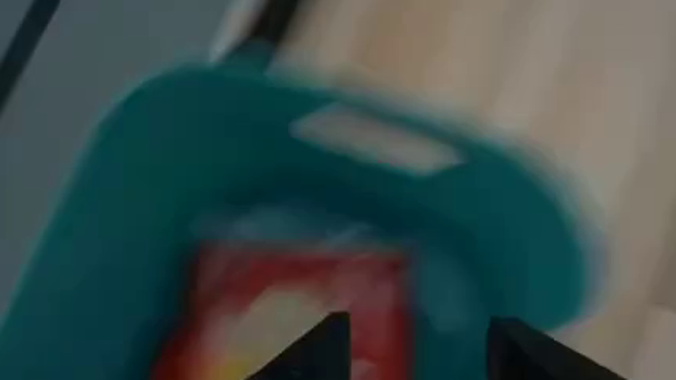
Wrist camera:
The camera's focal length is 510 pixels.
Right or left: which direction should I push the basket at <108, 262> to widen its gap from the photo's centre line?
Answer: Left
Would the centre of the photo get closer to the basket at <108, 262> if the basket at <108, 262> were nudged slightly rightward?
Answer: Yes
